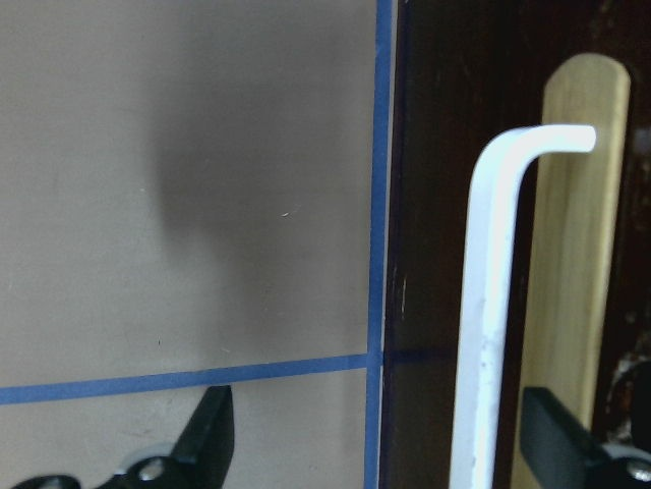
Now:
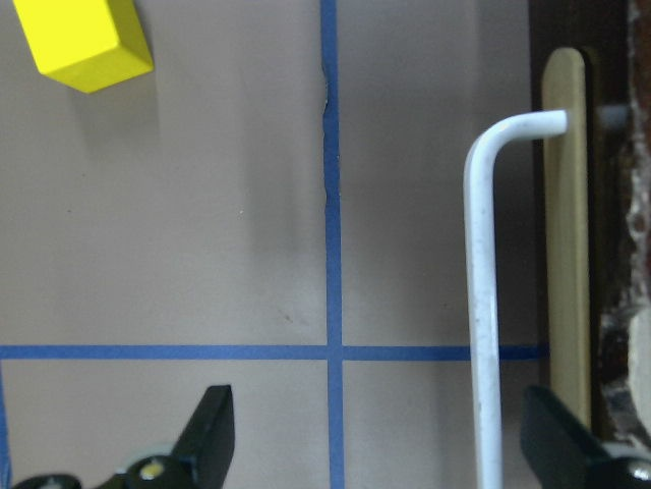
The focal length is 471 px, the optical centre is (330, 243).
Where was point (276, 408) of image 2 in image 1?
out of view
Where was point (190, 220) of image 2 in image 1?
out of view
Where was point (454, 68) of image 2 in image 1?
[82, 43]
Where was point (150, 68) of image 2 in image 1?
out of view
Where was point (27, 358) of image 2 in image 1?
out of view
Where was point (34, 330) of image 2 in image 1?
out of view
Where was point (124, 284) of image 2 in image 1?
out of view
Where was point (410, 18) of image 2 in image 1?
out of view
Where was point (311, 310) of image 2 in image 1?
out of view
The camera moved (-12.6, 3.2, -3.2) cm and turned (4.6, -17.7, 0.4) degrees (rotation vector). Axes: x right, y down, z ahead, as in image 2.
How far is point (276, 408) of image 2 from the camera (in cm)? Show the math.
In image 1: out of view, so can't triangulate
Depth ≈ 32.4 cm
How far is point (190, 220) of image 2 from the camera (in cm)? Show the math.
In image 1: out of view, so can't triangulate
Depth ≈ 31.8 cm
